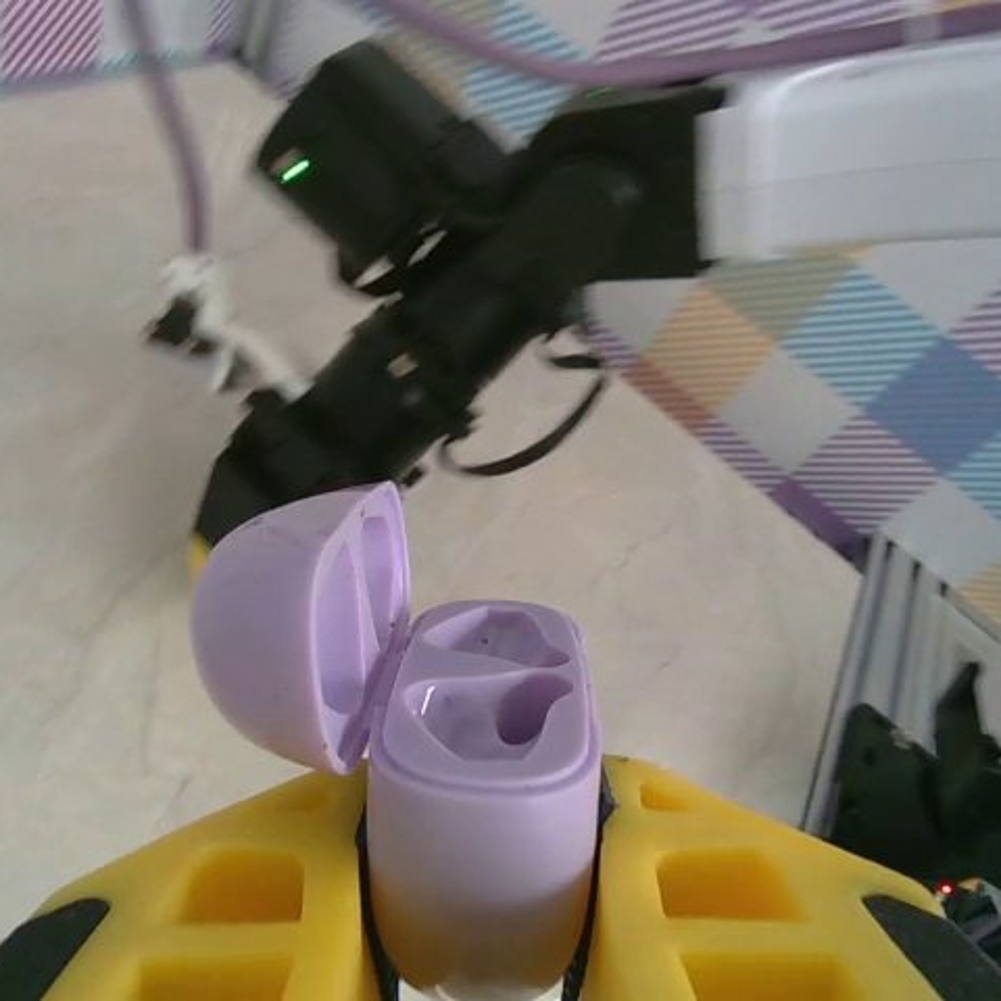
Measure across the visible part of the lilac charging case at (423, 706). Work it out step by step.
True size ≈ 4.6 cm
Edge pixels: (287, 507), (578, 932)
Size in pixels = √((578 - 287)² + (932 - 507)²) = 515 px
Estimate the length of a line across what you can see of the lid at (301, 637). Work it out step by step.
True size ≈ 2.5 cm
Edge pixels: (301, 501), (301, 764)
Size in pixels = 764 - 501 = 263 px
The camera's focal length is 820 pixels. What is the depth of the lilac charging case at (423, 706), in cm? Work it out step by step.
Depth = focal length × true size / size in pixels = 820 × 4.6 / 515 = 7.3 cm
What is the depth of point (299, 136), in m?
0.298
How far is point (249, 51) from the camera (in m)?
0.765
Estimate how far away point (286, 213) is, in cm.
62.5
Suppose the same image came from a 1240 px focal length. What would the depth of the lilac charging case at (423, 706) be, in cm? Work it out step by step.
Depth = focal length × true size / size in pixels = 1240 × 4.6 / 515 = 11.1 cm
